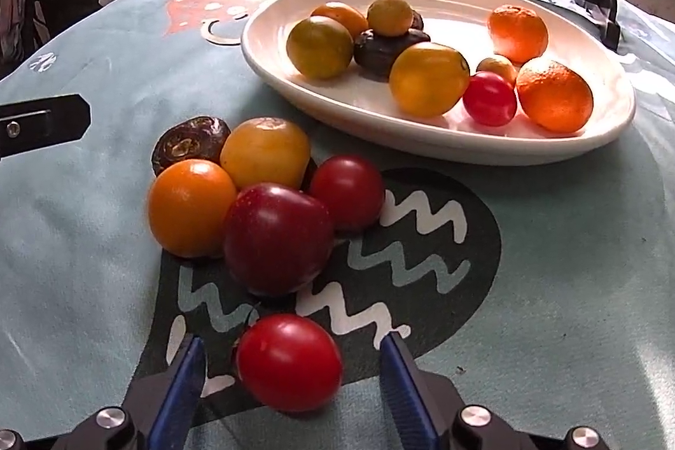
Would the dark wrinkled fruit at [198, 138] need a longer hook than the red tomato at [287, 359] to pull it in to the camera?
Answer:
Yes.
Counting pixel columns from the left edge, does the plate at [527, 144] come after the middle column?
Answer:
Yes.
